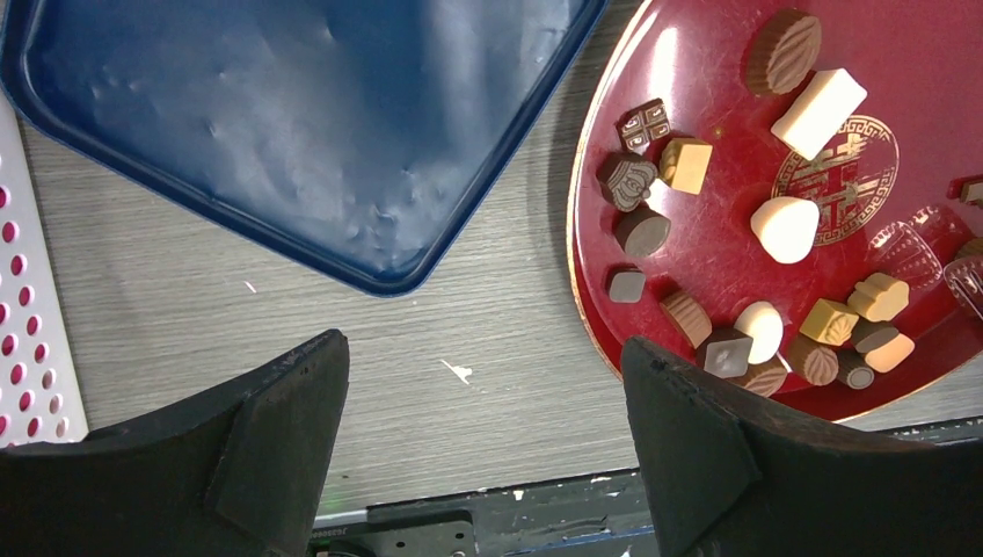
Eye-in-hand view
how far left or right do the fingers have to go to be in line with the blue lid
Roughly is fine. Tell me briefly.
Maybe 72 millimetres to the left.
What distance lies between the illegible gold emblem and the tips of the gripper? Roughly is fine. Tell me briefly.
Around 233 millimetres, I'd say.
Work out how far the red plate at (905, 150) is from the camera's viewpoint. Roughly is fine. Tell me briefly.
260 millimetres or so.
